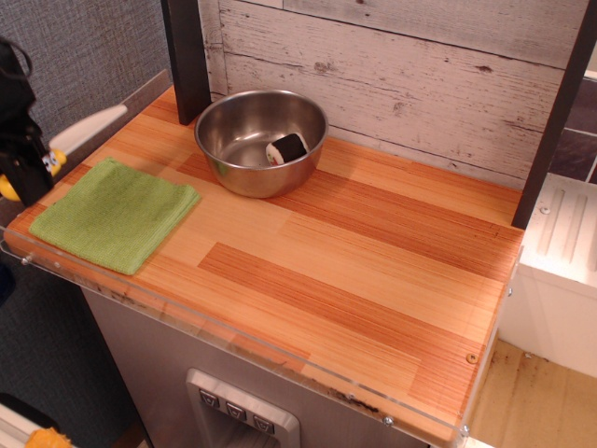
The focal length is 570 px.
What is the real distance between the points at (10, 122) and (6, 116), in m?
0.010
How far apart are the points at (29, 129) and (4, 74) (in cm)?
4.2
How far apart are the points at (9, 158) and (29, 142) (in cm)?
1.8
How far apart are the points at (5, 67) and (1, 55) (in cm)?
0.8
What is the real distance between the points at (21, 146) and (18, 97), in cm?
3.5
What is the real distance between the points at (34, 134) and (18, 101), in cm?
4.4
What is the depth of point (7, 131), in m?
0.371
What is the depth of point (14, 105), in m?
0.388
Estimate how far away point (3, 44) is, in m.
0.370
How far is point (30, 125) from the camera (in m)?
0.373
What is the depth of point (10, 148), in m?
0.381
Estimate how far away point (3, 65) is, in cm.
37.3
